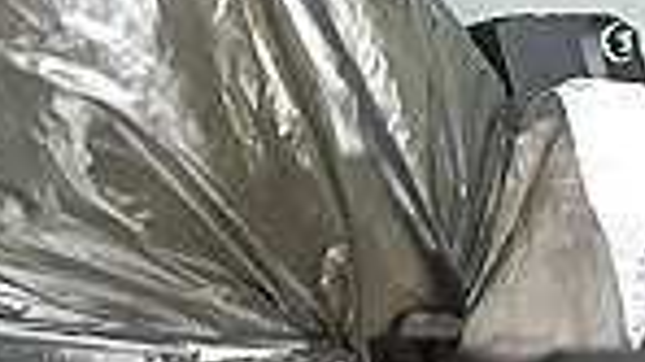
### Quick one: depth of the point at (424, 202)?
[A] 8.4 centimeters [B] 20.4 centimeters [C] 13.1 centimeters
C

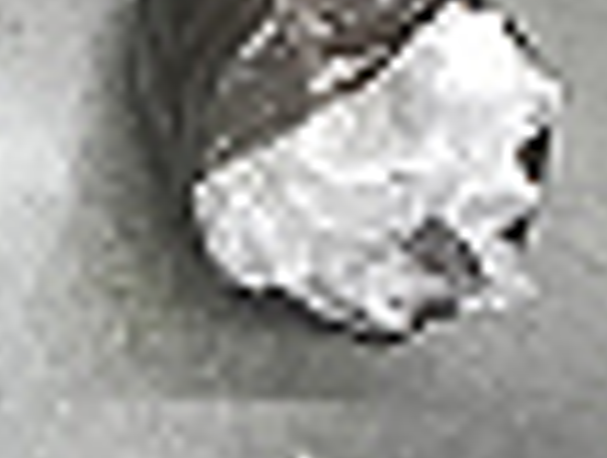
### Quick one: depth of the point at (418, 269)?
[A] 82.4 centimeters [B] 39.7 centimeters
A

